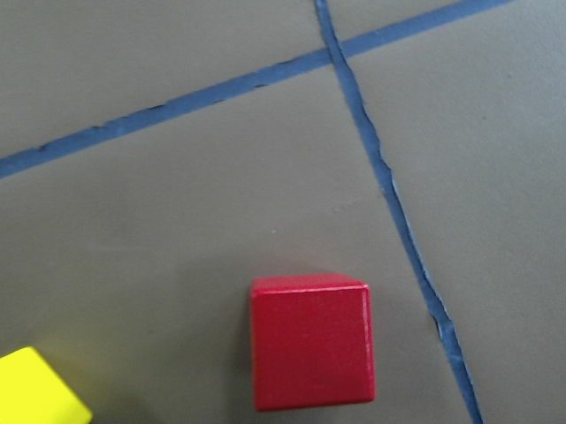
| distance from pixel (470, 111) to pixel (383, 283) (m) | 0.109 |
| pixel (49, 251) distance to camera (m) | 0.208 |
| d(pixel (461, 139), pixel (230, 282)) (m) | 0.150 |
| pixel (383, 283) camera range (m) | 0.221 |
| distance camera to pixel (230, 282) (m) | 0.214 |
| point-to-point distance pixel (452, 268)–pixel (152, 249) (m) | 0.161 |
